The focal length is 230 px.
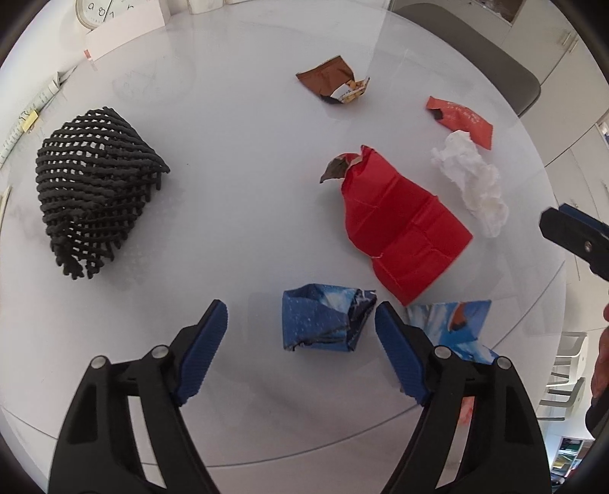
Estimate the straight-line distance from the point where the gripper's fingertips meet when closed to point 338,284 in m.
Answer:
0.027

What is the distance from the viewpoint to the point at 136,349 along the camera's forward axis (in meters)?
0.113

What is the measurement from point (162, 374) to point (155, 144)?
0.176 m

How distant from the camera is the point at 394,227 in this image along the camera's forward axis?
0.116 metres

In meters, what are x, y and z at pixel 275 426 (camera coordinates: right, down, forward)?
(-0.015, 0.105, 0.108)

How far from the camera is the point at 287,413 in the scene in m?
0.111

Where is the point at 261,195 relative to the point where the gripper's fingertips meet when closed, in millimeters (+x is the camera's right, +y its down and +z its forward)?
(-25, -68, 16)

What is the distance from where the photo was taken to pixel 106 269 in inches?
4.89

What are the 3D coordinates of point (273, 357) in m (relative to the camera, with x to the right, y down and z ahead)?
(-0.015, 0.061, 0.120)

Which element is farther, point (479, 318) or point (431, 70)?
point (431, 70)

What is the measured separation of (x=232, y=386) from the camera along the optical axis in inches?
4.46

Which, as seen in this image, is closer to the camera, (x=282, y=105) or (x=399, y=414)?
(x=399, y=414)

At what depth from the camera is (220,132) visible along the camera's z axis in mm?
160

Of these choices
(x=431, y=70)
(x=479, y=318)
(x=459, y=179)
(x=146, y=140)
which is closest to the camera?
(x=479, y=318)

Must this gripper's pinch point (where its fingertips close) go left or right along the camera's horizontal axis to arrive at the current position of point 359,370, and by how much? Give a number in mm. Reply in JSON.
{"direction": "right", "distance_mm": 34}

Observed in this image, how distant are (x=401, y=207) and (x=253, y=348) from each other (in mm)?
109

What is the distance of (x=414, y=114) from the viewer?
184mm

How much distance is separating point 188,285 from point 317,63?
249mm

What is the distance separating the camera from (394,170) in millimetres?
104

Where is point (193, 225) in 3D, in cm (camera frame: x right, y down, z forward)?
(-6.8, -1.4, 13.8)

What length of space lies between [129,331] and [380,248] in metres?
0.165

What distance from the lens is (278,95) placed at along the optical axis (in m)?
0.176

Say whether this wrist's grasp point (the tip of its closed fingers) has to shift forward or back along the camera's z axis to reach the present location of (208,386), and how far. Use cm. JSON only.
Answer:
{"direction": "back", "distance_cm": 1.9}

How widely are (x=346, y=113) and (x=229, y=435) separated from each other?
0.253 m

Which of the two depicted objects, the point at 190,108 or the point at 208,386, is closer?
the point at 208,386

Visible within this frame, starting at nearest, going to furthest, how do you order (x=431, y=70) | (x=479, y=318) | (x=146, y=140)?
1. (x=479, y=318)
2. (x=146, y=140)
3. (x=431, y=70)

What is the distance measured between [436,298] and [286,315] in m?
0.105
